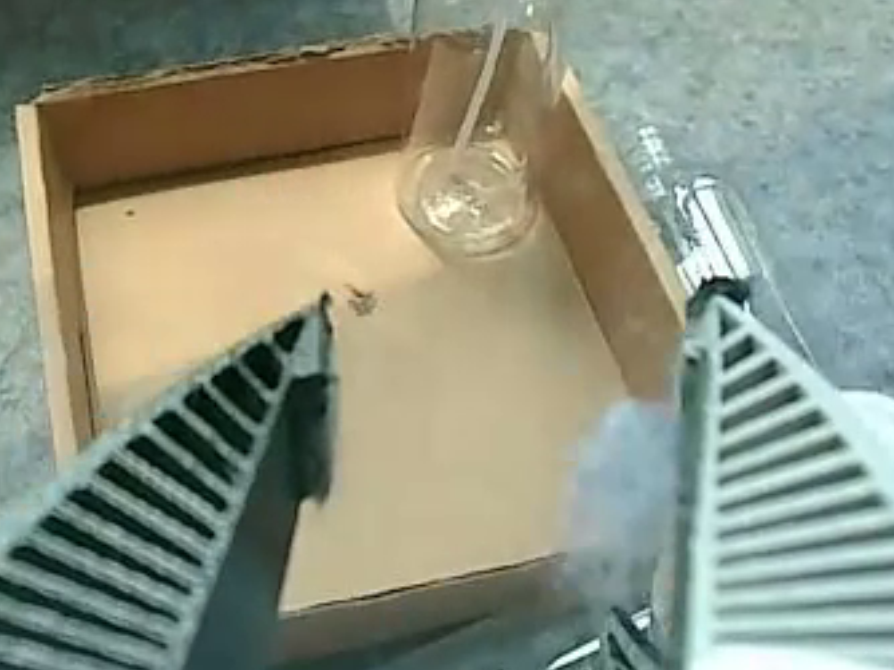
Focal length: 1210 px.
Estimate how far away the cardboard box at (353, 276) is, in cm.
32.8
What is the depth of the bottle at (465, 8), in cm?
30.7
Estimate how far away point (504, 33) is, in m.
0.298
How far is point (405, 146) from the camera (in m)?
0.342
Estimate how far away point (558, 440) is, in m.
0.314
